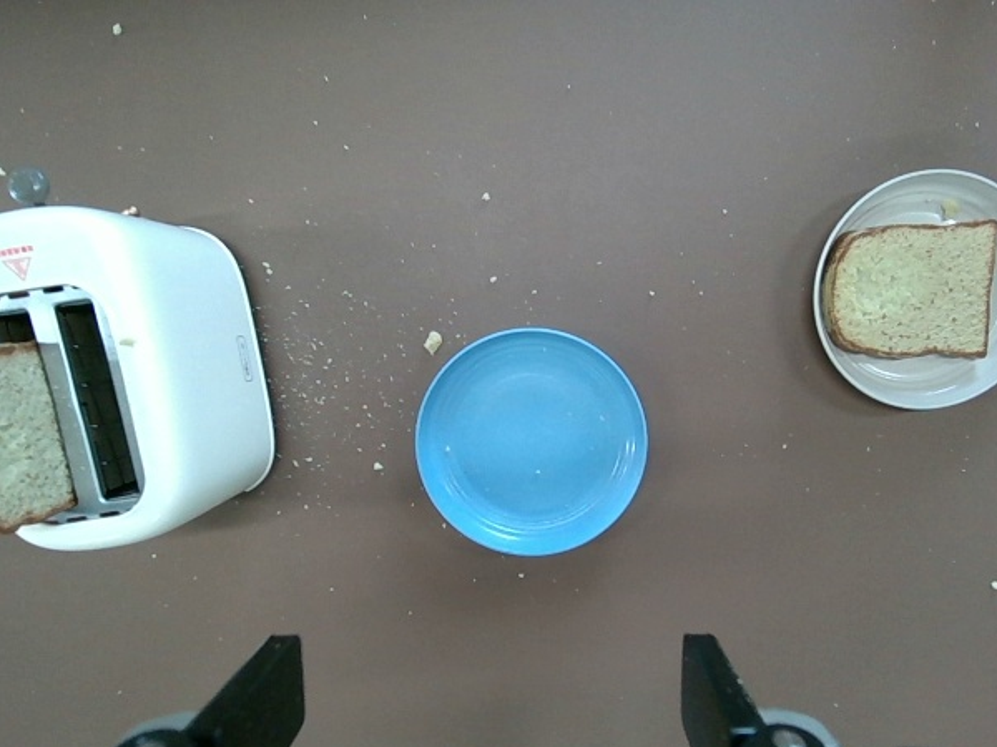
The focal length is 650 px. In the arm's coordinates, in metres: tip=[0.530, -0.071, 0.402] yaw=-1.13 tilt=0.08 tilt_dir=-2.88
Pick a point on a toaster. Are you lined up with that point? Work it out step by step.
Toaster: pixel (133, 306)
Spot straight below the gripper: (530, 402)
Gap right in the image ≈ -0.243 m
Gap up in the image ≈ 0.088 m
Image right, in the arm's axes = (cos(yaw), sin(yaw)) = (cos(-1.13), sin(-1.13)) = (0.427, -0.904)
Image up, in the arm's axes = (-sin(yaw), cos(yaw)) = (0.904, 0.427)
Move = gap right × image right + gap up × image up = -0.243 × (0.427, -0.904) + 0.088 × (0.904, 0.427) = (-0.024, 0.257) m
Target = tip + move = (0.530, -0.071) + (-0.024, 0.257) = (0.506, 0.186) m
Length of the move = √((-0.024)² + 0.257²) = 0.258 m
Lined up (within 0.02 m)? 0.258 ≥ 0.02, so no
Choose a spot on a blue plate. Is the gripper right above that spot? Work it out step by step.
Blue plate: pixel (532, 430)
Spot straight below the gripper: (530, 402)
Gap right in the image ≈ 0.002 m
Gap up in the image ≈ -0.025 m
Image right, in the arm's axes = (cos(yaw), sin(yaw)) = (cos(-1.13), sin(-1.13)) = (0.427, -0.904)
Image up, in the arm's axes = (-sin(yaw), cos(yaw)) = (0.904, 0.427)
Move = gap right × image right + gap up × image up = 0.002 × (0.427, -0.904) + (-0.025) × (0.904, 0.427) = (-0.022, -0.012) m
Target = tip + move = (0.530, -0.071) + (-0.022, -0.012) = (0.508, -0.083) m
Length of the move = √((-0.022)² + (-0.012)²) = 0.025 m
Lined up (within 0.02 m)? 0.025 ≥ 0.02, so no
